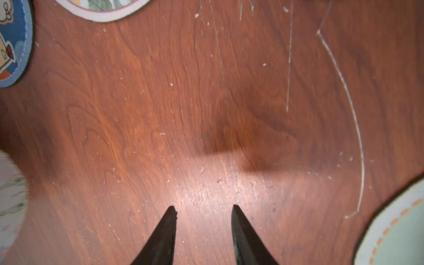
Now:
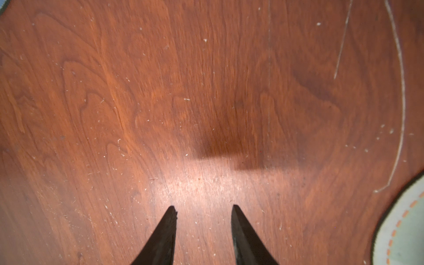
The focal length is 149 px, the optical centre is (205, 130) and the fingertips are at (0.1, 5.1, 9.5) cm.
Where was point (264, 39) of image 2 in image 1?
[219, 80]
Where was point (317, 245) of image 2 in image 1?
out of view
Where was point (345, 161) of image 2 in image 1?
[310, 187]
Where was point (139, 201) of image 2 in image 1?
[134, 221]
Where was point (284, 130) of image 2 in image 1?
[249, 159]
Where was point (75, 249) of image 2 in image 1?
[89, 261]
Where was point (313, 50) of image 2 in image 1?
[263, 87]
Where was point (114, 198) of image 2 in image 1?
[115, 218]
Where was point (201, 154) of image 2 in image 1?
[180, 181]
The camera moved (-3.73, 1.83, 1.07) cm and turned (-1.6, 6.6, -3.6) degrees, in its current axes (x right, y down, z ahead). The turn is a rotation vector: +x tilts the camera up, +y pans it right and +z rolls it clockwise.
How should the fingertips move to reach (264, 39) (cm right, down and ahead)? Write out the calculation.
In image 1: (219, 80)
Lens distortion: small
Without the rotation = (219, 80) rotated by (1.6, -6.6, 3.6) degrees = (205, 76)
Disparity in x = 205 - 264 = -59 px
Pixels from centre = 205 - 205 = 0 px
Depth = (focal length · move right - pixels from centre · move ahead) / disparity = (149 · (-3.73) - 0 · 1.07) / (-59) = (-555.77 - 0) / (-59) = -555.77 / (-59) = 9.4 cm
Right of the camera ≈ 3.8 cm
Down from the camera ≈ -5.4 cm
From the fingertips = (right, down, depth) - fingertips = (3.8, -5.4, 9.4) - (0.1, 5.1, 9.5) = (3.7, -10.5, -0.1) cm
If I closed now, would that point be between the fingertips? no
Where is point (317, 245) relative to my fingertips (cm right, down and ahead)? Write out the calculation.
In image 1: out of view, so can't triangulate
Estimated depth ≈ 12.0 cm
Right of the camera ≈ 9.1 cm
Down from the camera ≈ 8.6 cm
From the fingertips = (right, down, depth) - fingertips = (9.1, 8.6, 12.0) - (0.1, 5.1, 9.5) = (9.0, 3.5, 2.5) cm
If I closed now, would that point be between the fingertips? no
